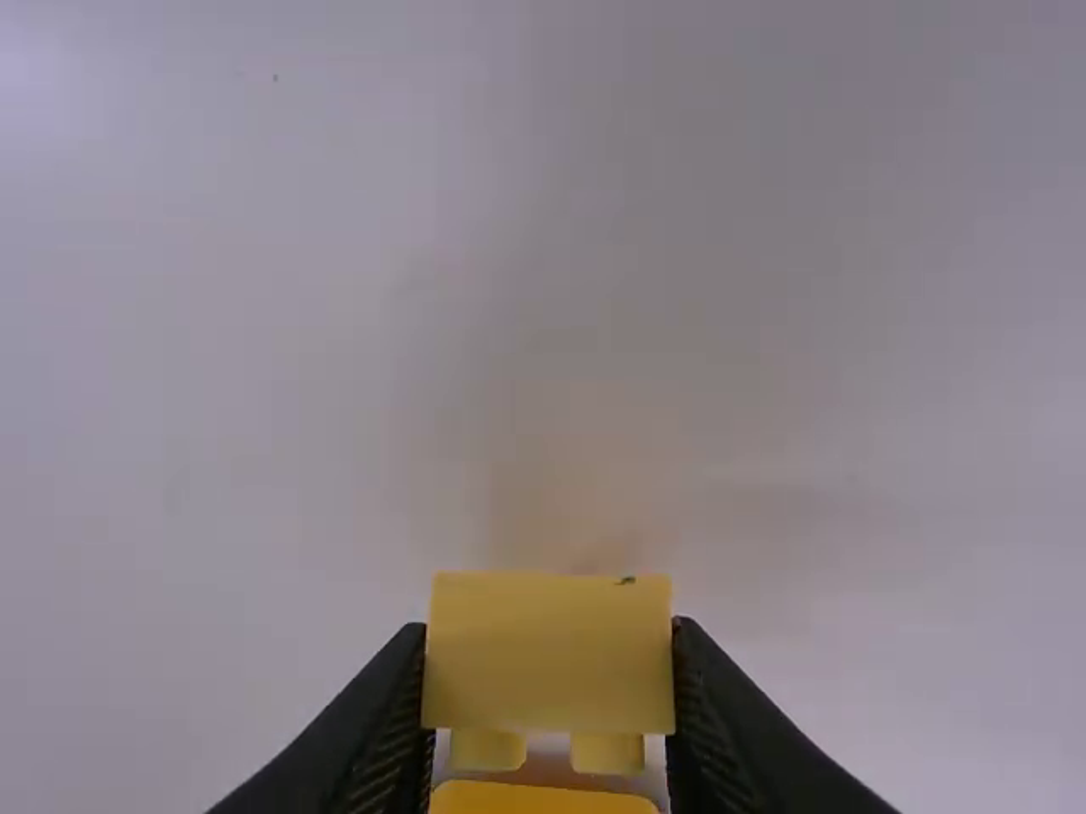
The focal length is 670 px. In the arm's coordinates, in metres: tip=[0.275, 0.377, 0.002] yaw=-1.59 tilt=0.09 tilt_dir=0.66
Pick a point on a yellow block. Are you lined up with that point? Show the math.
Yellow block: at (550, 657)
Going straight down, the gripper lands at: (549, 658)
Offset right in the image ~ 0.001 m
Offset up in the image ~ 0.006 m
Image right, in the arm's axes = (cos(yaw), sin(yaw)) = (cos(-1.59), sin(-1.59)) = (-0.019, -1.000)
Image up, in the arm's axes = (-sin(yaw), cos(yaw)) = (1.000, -0.019)
Move = offset right * image right + offset up * image up = 0.001 * (-0.019, -1.000) + 0.006 * (1.000, -0.019) = (0.006, -0.001) m
New position = tip + move = (0.275, 0.377) + (0.006, -0.001) = (0.281, 0.376) m
Length of the move = sqrt(0.006**2 + (-0.001)**2) = 0.006 m
Lined up (within 0.02 m)? 0.006 < 0.02, so yes
